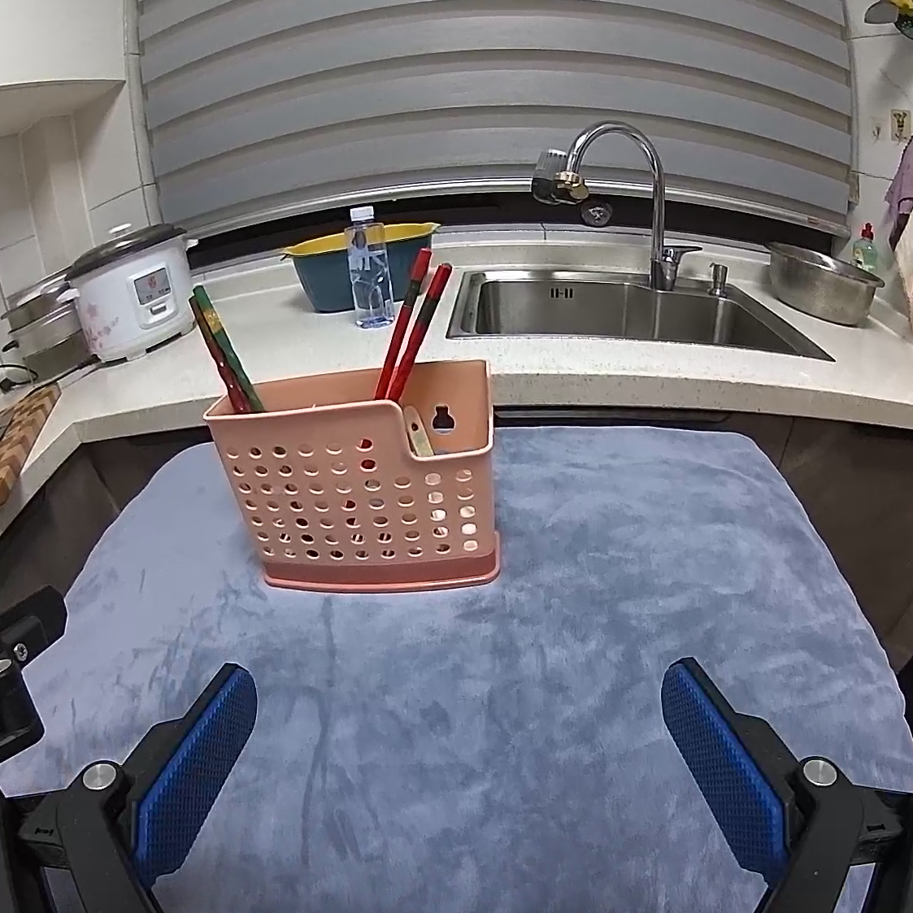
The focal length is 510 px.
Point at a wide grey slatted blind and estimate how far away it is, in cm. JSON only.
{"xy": [414, 112], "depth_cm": 76.5}
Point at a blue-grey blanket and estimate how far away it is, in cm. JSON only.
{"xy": [458, 828], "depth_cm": 22.3}
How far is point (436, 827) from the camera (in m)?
0.224
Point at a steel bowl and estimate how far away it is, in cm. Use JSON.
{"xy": [811, 280], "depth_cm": 68.8}
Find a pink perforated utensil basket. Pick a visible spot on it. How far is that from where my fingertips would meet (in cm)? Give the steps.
Where the fingertips would meet: pixel (463, 668), depth ≈ 12.9 cm
Pink perforated utensil basket: pixel (336, 501), depth ≈ 31.5 cm
Ahead = object depth - fingertip depth = 31.5 - 12.9 = 18.6 cm
Right of the fingertips ≈ -7.9 cm
Down from the fingertips ≈ -5.4 cm
Straight-line distance = √(ahead² + right² + down²) = √(18.6² + (-7.9)² + (-5.4)²) = 20.9 cm
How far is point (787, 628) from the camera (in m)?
0.287
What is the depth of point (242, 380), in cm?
32.7
